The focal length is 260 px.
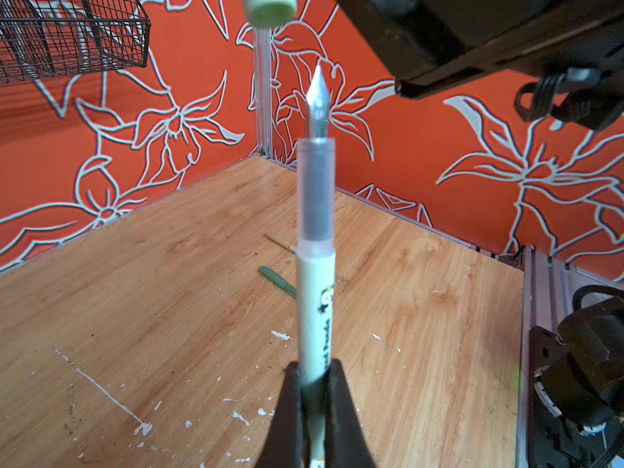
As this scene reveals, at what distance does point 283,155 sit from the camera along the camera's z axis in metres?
0.833

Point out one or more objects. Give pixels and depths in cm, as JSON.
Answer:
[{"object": "pale green pen", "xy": [315, 284], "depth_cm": 7.9}]

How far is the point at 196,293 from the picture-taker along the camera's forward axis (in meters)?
0.419

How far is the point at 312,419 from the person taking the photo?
88 mm

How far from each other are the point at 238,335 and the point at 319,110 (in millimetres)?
361

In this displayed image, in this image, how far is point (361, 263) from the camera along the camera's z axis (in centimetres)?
49.3

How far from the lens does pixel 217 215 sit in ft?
1.846

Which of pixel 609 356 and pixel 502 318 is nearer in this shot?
pixel 609 356

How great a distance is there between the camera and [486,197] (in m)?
0.567

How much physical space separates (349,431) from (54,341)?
45.8 cm

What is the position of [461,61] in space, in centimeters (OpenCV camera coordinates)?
(5.0, -5.5, 8.7)

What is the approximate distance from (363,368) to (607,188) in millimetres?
510

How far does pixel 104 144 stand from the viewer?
0.489 metres

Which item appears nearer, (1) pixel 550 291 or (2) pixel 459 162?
(1) pixel 550 291

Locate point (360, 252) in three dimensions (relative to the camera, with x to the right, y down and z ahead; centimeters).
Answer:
(9.5, 3.2, 51.4)

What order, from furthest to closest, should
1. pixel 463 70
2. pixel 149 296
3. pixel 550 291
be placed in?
pixel 550 291 > pixel 149 296 > pixel 463 70

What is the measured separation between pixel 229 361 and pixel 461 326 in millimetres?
345

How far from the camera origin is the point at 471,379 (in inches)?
14.01
